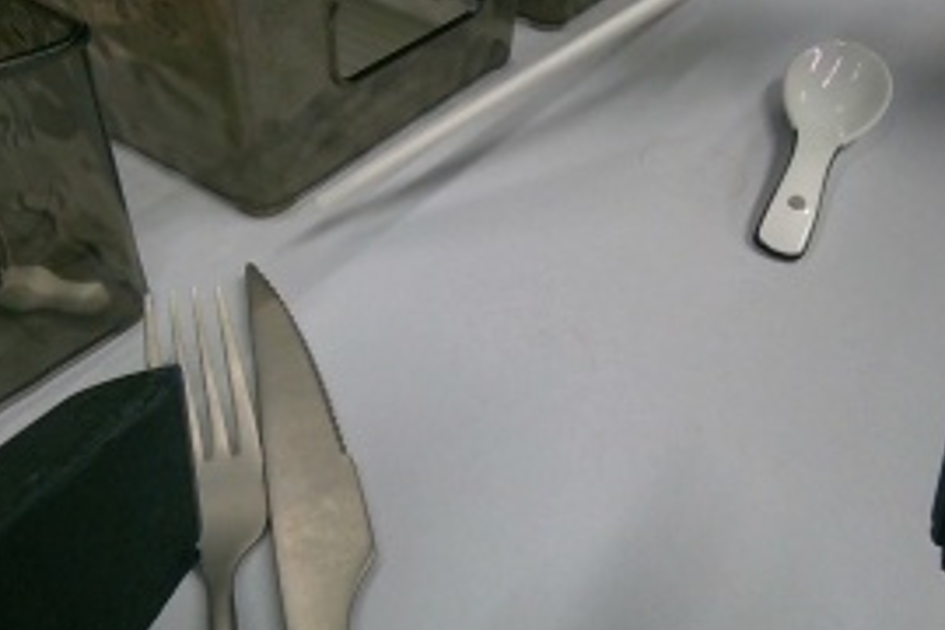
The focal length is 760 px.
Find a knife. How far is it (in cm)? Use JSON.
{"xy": [320, 512], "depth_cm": 17.1}
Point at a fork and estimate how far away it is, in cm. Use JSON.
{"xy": [225, 456], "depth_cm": 17.9}
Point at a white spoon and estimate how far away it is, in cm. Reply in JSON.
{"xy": [838, 82], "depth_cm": 30.9}
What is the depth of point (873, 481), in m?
0.195
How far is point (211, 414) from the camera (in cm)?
18.7
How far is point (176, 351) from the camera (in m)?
0.199
